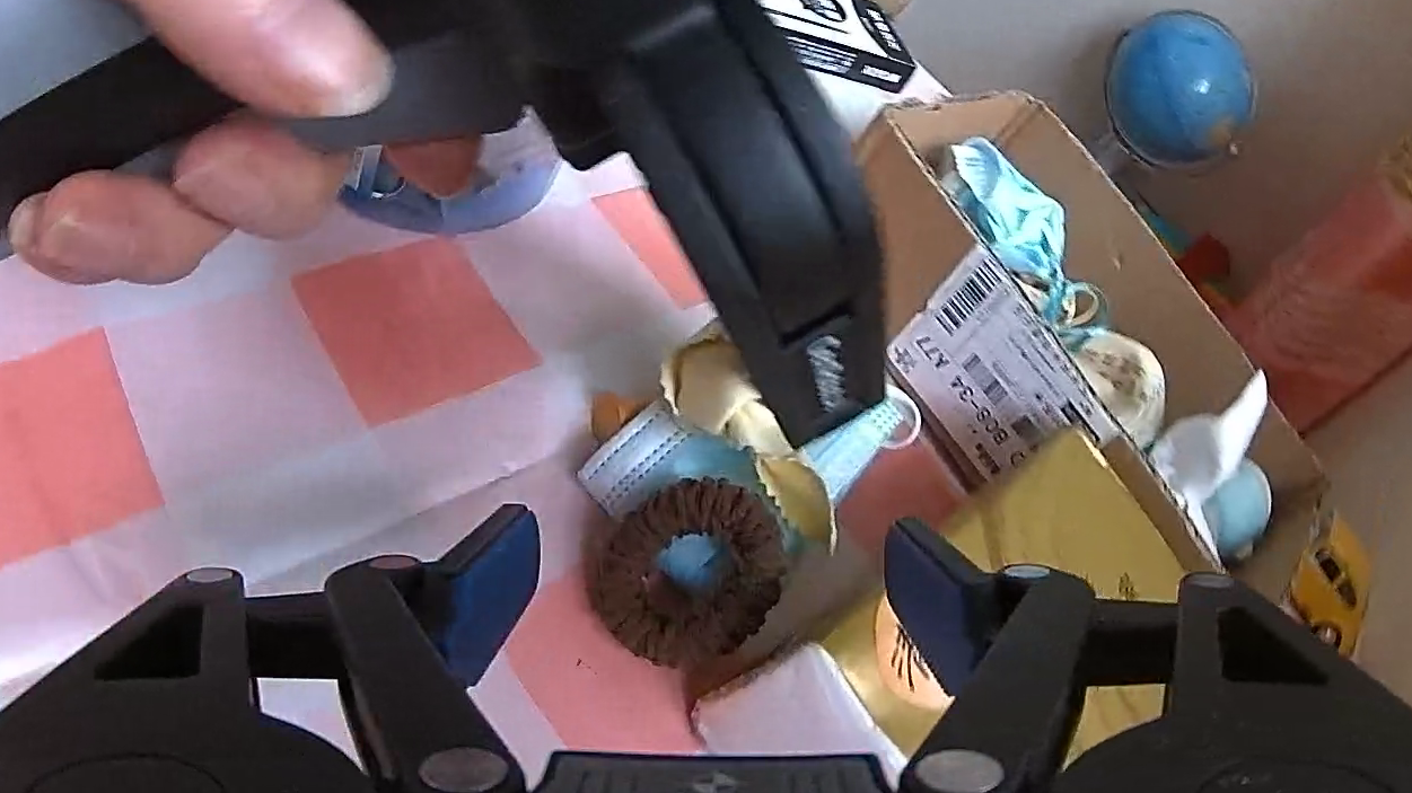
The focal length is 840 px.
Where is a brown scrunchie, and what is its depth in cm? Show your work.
Position in the image: (651, 615)
Edge pixels: (639, 506), (745, 639)
Apparent span = sqrt((745 - 639)**2 + (639 - 506)**2) = 170 px
True span ~ 4.1 cm
Depth = focal length * true span / apparent span = 840 * 4.1 / 170 = 20.3 cm
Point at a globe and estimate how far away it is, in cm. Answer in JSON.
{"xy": [1178, 76], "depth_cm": 89.9}
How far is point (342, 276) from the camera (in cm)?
22.6
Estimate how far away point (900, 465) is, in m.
0.28
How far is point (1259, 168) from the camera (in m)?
1.03
